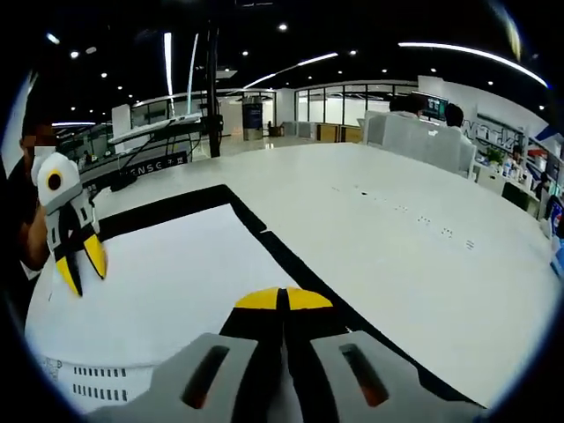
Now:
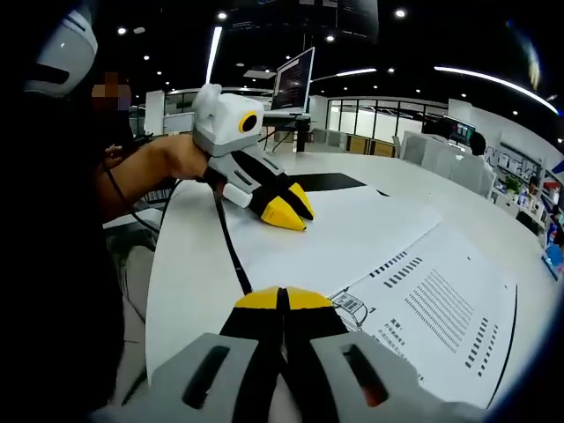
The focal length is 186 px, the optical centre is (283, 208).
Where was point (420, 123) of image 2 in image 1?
[388, 103]
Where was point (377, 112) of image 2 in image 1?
[345, 97]
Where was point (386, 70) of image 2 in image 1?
[348, 53]
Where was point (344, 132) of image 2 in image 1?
[313, 122]
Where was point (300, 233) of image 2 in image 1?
[77, 300]
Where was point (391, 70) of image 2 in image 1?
[353, 53]
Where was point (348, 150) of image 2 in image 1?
[319, 139]
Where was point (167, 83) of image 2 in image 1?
[131, 96]
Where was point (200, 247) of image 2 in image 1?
out of view
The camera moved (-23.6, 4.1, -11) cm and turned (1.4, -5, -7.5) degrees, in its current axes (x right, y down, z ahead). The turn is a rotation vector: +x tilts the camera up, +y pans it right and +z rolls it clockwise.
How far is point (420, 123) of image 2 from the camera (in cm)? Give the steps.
Same point in image 1: (388, 103)
Lens distortion: too large to triangulate
Estimated depth ≈ 399.7 cm
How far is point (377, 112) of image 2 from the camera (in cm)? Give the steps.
Same point in image 1: (345, 97)
Lens distortion: too large to triangulate
Estimated depth ≈ 482.9 cm
